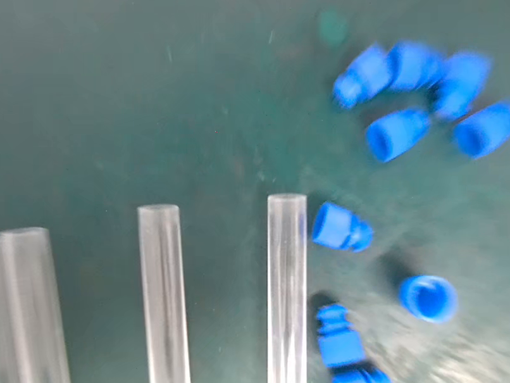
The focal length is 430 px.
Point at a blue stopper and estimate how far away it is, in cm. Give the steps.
Position in the image: (400, 128)
Endpoints: (370, 147), (427, 114)
Apparent span = sqrt((427 - 370)**2 + (147 - 114)**2) = 66 px
Actual span ~ 2.4 cm
Depth = focal length * actual span / apparent span = 430 * 2.4 / 66 = 15.6 cm
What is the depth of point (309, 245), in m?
0.172
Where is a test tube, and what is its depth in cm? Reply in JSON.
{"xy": [155, 217], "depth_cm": 17.0}
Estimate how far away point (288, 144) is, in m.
0.174
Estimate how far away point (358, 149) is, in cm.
17.4
